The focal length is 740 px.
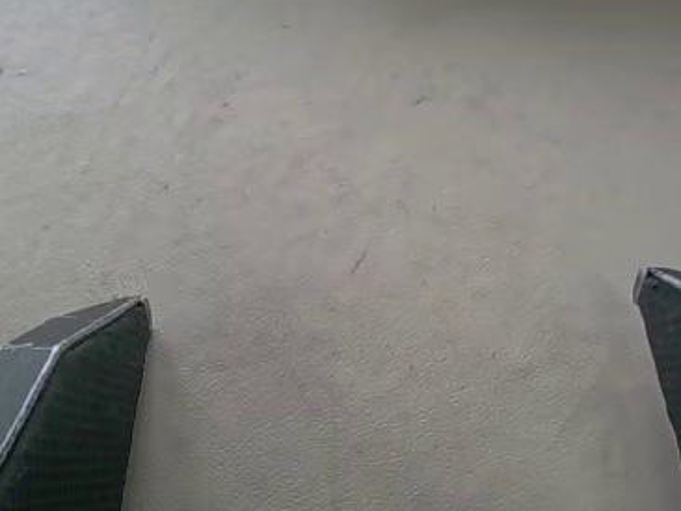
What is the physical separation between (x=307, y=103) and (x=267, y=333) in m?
0.044

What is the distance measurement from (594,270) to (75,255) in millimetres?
77

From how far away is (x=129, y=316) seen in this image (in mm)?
95

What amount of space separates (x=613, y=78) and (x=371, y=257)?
0.062 meters

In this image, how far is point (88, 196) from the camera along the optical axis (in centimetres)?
11.1

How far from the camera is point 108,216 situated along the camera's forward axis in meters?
0.110

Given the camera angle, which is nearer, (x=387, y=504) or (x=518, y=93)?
(x=387, y=504)

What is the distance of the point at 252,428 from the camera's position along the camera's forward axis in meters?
0.095

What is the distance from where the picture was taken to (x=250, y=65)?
129 millimetres

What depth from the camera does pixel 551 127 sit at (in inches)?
5.03

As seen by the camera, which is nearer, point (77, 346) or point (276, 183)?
point (77, 346)

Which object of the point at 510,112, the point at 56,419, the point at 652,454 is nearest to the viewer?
the point at 56,419

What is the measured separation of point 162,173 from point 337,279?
1.29 inches

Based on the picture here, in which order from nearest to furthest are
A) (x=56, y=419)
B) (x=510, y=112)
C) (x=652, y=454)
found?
1. (x=56, y=419)
2. (x=652, y=454)
3. (x=510, y=112)

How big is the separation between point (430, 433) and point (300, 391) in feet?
0.059

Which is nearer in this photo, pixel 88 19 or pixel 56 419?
pixel 56 419

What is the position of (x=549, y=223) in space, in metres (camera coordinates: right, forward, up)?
(0.033, 0.116, 0.005)

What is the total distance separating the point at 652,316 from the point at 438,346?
0.030 m

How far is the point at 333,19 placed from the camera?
0.449ft

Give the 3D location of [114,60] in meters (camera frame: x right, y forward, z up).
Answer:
(-0.039, 0.126, 0.034)

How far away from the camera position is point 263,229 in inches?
4.37

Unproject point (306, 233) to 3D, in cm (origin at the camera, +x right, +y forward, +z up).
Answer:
(-0.5, 11.1, 0.3)

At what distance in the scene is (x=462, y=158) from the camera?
0.122 m
